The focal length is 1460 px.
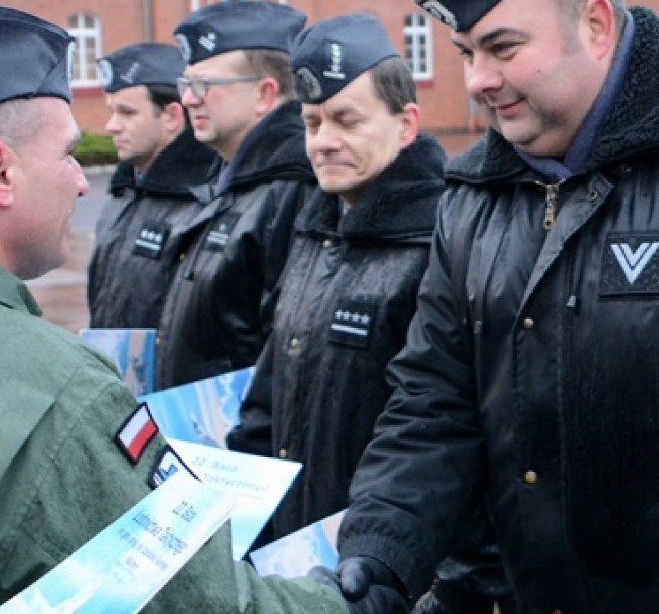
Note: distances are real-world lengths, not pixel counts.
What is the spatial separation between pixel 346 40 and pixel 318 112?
229 millimetres

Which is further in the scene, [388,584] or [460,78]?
[460,78]

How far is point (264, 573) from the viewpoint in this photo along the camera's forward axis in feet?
10.8

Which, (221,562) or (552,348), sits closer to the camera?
(221,562)

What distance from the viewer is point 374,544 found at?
10.4ft

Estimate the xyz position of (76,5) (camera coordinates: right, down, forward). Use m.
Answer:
(-6.85, -8.18, 39.57)

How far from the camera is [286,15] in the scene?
594 cm

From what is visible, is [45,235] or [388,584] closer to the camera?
[45,235]

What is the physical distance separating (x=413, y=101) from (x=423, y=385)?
1.42 m

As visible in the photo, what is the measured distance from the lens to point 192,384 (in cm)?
445

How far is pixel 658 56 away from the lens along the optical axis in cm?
295

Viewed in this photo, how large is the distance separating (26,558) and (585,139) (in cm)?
151

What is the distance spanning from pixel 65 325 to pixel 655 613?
1042cm

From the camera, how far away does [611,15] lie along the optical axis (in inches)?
118

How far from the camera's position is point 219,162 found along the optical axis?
19.8ft

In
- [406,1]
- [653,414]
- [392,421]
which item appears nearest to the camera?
[653,414]

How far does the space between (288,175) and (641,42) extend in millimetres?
2401

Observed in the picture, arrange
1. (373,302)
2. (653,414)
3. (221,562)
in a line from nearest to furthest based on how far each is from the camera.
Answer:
(221,562) < (653,414) < (373,302)

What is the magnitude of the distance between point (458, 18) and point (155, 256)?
3.21 metres

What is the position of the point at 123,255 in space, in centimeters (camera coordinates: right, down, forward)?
(-89, -22, 631)

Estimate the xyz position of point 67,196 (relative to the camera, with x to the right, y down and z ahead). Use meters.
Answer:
(-0.42, -0.18, 2.35)

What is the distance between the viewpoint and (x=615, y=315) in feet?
9.21

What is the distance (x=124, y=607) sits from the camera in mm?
1983
